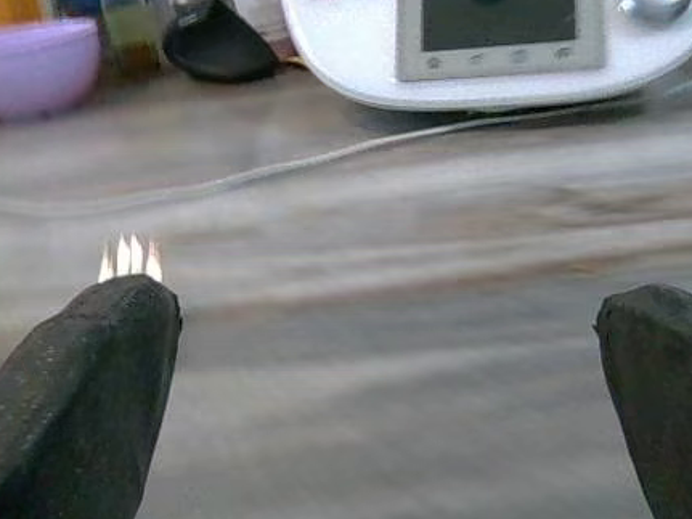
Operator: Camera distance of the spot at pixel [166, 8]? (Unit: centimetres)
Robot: Roughly 64 cm
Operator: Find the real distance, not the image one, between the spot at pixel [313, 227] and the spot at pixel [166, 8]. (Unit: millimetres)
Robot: Roughly 426 mm
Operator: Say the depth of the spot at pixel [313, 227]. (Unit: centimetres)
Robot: Roughly 31 cm
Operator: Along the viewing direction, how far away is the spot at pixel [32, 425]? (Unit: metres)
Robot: Roughly 0.06 m
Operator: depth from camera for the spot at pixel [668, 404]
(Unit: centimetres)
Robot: Roughly 8 cm
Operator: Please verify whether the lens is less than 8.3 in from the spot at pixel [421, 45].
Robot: No
